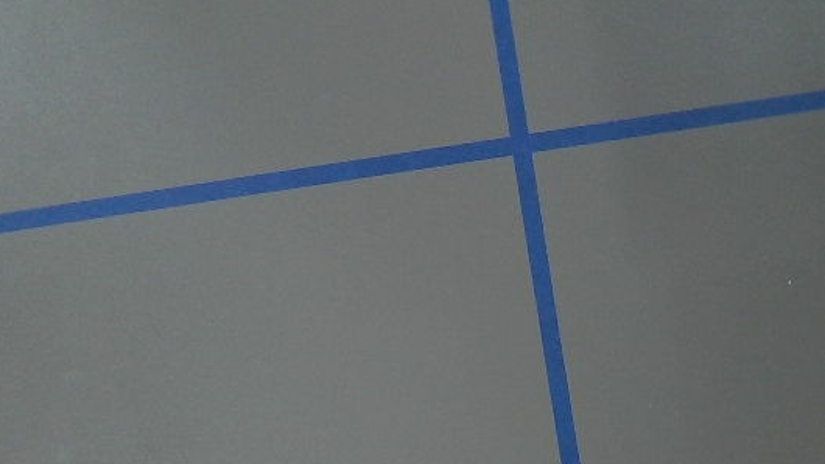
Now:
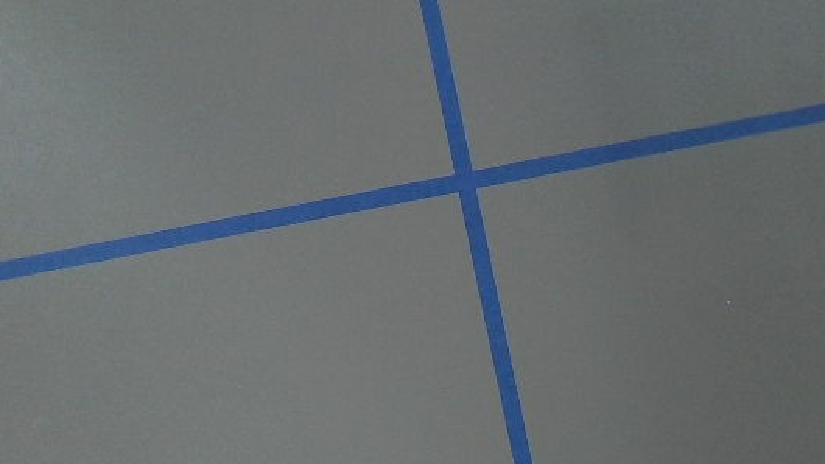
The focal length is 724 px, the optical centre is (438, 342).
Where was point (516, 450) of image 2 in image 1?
[559, 427]
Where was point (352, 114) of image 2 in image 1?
[406, 69]
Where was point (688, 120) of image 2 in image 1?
[757, 91]
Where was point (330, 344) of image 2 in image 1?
[373, 309]
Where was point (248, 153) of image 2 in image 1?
[296, 105]
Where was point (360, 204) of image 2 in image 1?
[410, 164]
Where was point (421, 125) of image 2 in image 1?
[477, 83]
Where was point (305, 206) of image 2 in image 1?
[353, 163]
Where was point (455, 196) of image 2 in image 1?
[509, 160]
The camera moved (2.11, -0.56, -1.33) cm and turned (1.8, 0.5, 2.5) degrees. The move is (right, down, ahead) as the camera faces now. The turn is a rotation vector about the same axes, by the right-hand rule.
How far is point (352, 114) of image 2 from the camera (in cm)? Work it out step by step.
Match in image 1: (406, 69)
Lens distortion: small
Without the rotation = (406, 69) rotated by (-1.8, -0.5, -2.5) degrees = (389, 96)
Disparity in x = 389 - 352 = 37 px
Pixels from centre = 389 - 438 = -49 px
Depth = (focal length × move right - pixels from centre × move ahead) / disparity = (724 × 2.11 - (-49) × (-1.33)) / 37 = (1527.64 - 65.17) / 37 = 1462.47 / 37 = 39.5 cm
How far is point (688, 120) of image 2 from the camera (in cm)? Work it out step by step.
Match in image 1: (757, 91)
Lens distortion: small
Without the rotation = (757, 91) rotated by (-1.8, -0.5, -2.5) degrees = (736, 104)
Disparity in x = 736 - 688 = 48 px
Pixels from centre = 736 - 438 = 298 px
Depth = (focal length × move right - pixels from centre × move ahead) / disparity = (724 × 2.11 - 298 × (-1.33)) / 48 = (1527.64 - (-396.34)) / 48 = 1923.98 / 48 = 40.1 cm
